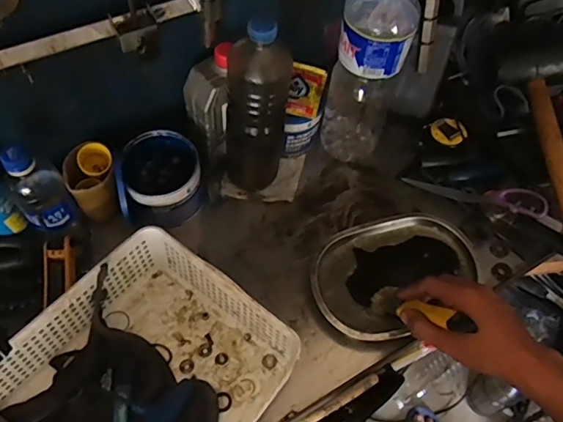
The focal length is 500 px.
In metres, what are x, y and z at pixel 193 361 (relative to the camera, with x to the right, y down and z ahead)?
(-0.105, 0.178, 0.591)

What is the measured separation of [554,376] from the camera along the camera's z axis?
470mm

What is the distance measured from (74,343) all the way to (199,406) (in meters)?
0.168

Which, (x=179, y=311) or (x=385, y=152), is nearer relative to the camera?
(x=179, y=311)

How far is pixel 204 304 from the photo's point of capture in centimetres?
63.0

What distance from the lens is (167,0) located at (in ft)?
1.811

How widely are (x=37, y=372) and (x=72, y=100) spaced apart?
0.326 metres

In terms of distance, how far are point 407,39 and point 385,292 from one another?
1.010 feet

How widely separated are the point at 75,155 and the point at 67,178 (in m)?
0.030

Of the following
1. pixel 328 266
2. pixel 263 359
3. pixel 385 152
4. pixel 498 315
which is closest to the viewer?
pixel 498 315

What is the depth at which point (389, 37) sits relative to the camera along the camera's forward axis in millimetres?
574

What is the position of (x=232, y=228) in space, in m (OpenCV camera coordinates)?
(-0.069, 0.024, 0.706)

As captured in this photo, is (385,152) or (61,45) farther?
(385,152)

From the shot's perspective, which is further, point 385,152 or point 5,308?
point 385,152

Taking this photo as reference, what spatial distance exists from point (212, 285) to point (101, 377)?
0.159 metres

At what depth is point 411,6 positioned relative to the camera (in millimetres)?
575

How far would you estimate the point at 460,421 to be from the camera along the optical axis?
4.430 feet

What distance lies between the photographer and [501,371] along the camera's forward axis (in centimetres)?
49.4

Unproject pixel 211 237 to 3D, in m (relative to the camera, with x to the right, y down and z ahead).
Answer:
(-0.098, 0.036, 0.696)

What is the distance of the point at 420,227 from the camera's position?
0.687 meters

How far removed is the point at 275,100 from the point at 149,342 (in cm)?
32.6

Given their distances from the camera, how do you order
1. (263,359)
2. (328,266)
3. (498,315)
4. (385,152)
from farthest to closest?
(385,152), (328,266), (263,359), (498,315)

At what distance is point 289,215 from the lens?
709mm
